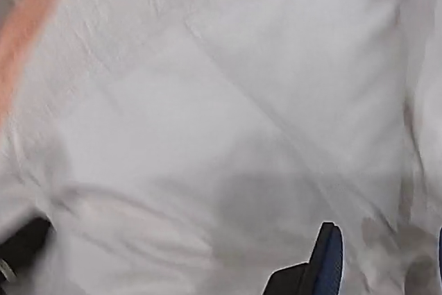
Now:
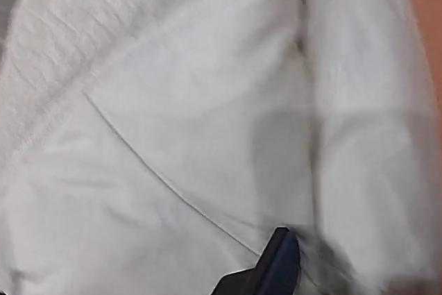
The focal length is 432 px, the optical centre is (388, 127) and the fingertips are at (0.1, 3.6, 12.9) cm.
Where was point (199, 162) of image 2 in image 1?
[301, 98]
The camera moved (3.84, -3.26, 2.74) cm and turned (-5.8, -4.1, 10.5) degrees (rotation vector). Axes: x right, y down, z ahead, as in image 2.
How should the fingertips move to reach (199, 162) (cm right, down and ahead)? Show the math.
In image 1: (301, 98)
Lens distortion: too large to triangulate
Depth by eye: about 11.1 cm
Right of the camera: about -5.2 cm
Down from the camera: about 1.0 cm
Offset = (right, down, depth) - fingertips = (-5.2, 1.0, 11.1) - (0.1, 3.6, 12.9) = (-5.3, -2.6, -1.8) cm
Would closing now pinch that exact spot? no
